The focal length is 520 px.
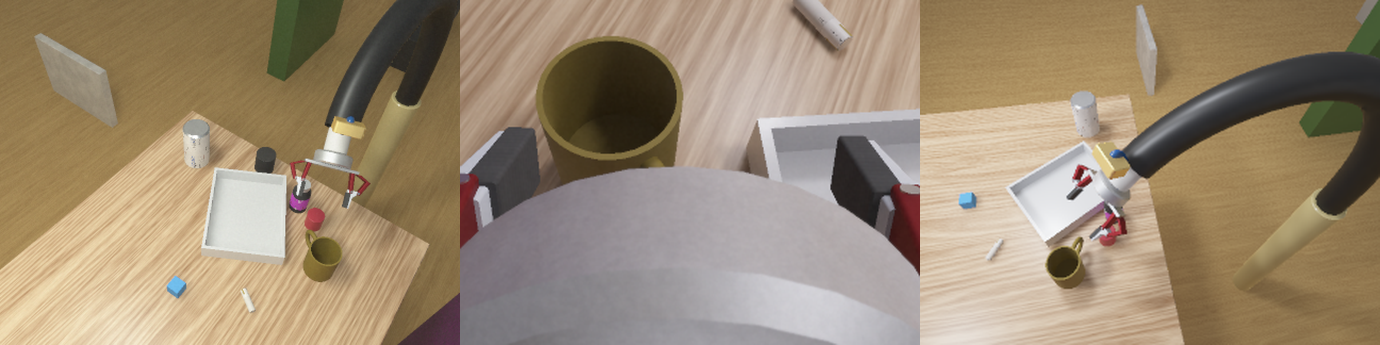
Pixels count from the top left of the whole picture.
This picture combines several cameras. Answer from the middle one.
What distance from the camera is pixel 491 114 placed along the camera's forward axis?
31.9 cm

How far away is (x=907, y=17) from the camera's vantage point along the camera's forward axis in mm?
380

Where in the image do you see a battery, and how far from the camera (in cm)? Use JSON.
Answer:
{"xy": [822, 19], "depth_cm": 35.6}

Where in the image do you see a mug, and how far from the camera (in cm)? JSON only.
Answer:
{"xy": [610, 107], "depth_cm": 31.4}

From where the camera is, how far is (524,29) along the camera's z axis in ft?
1.137

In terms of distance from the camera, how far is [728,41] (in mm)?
357

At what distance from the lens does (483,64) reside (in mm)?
333

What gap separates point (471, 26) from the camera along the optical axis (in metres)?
0.344
